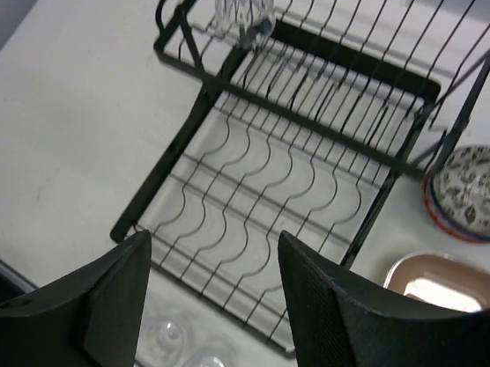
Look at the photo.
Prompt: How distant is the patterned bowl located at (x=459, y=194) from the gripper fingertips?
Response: Approximately 433 millimeters.

